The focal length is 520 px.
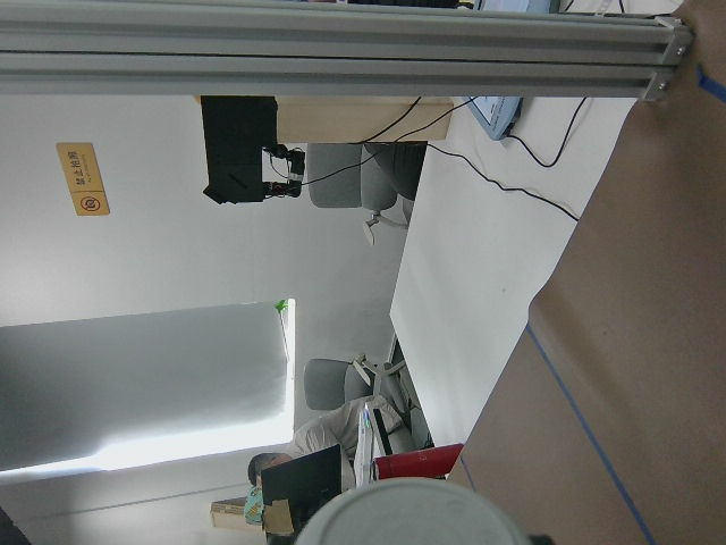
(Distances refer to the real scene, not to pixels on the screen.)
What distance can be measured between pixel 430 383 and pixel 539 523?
692mm

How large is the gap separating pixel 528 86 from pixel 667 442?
1.241ft

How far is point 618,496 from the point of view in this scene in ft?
1.988

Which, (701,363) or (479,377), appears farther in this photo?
(479,377)

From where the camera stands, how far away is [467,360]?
3.981ft

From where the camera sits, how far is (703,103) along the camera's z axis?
0.454 m

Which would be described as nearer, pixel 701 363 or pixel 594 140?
pixel 701 363

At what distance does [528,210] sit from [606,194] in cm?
34.4

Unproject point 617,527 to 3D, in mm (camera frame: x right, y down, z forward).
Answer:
(297, 301, 613)

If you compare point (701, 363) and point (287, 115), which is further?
point (287, 115)

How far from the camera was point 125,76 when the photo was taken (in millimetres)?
374

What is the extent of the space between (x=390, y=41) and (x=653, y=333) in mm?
388

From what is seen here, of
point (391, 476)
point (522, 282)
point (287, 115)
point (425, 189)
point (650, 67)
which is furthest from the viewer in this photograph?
point (425, 189)

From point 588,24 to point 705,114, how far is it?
0.437 ft

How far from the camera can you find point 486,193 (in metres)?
1.063

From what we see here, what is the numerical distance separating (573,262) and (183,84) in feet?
1.602

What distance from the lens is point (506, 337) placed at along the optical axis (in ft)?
3.403

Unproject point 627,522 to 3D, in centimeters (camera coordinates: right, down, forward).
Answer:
(30.0, 28.7, 59.5)

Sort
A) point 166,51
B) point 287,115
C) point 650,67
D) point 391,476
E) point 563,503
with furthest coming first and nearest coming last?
point 391,476
point 287,115
point 563,503
point 650,67
point 166,51

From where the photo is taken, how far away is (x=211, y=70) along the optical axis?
37.6 centimetres

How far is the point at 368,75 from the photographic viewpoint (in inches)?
16.27

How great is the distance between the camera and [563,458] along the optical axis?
27.79 inches

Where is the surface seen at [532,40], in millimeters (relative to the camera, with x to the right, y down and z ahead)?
(135, -185, 421)
